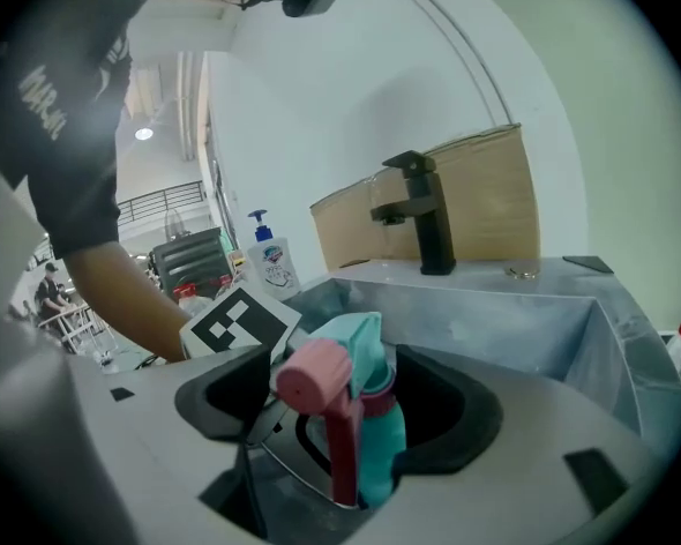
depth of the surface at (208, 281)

1048 mm

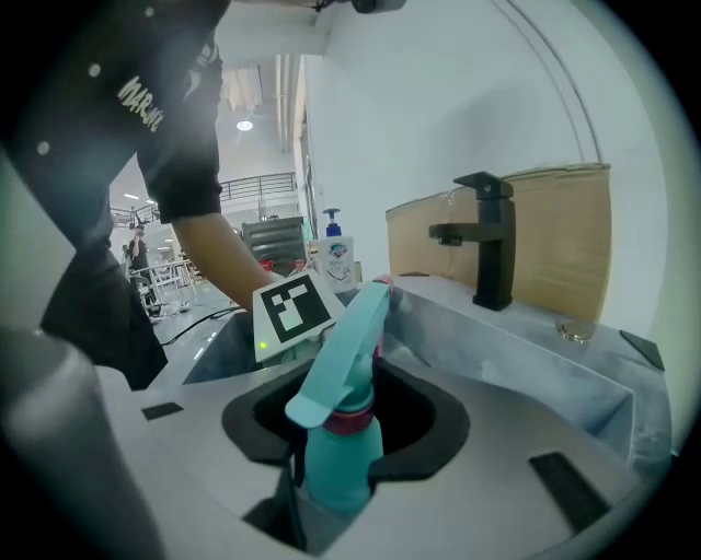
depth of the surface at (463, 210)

302 mm

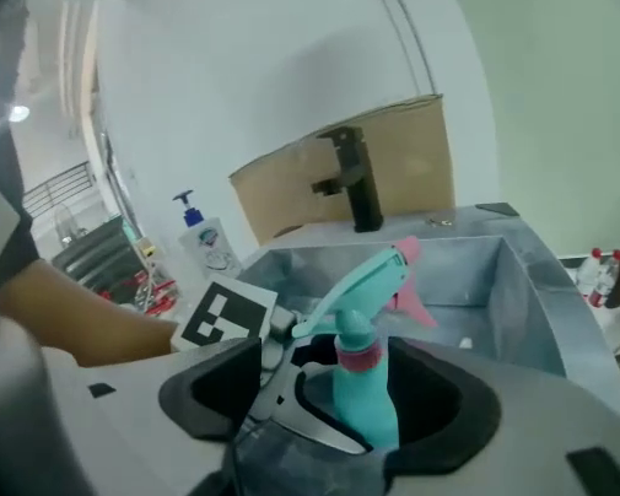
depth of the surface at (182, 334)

112 mm

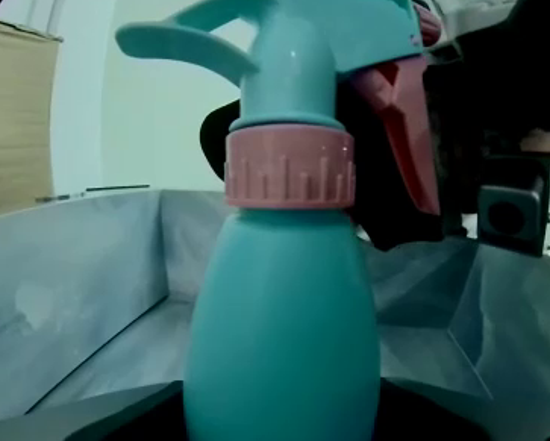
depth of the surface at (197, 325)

57 mm

